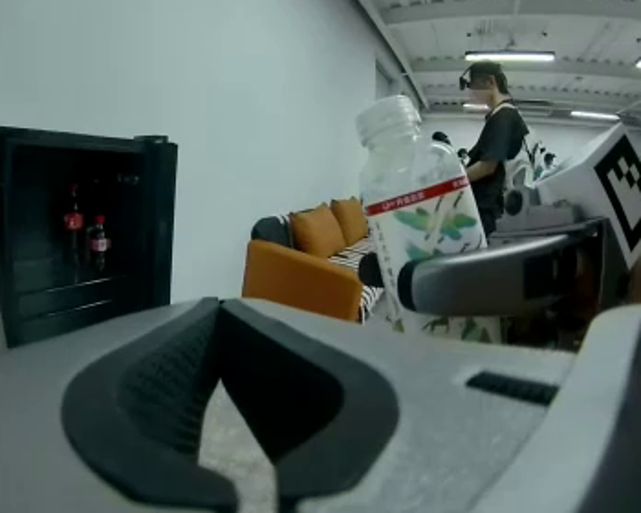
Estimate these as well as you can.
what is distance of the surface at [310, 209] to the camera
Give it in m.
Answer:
2.079 m
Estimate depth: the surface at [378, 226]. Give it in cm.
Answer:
17.3 cm
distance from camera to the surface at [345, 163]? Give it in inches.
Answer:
107.5 in
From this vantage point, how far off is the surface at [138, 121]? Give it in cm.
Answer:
79.1 cm
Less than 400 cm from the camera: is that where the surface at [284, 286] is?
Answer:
yes
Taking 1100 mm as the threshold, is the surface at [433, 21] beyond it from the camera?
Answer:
yes
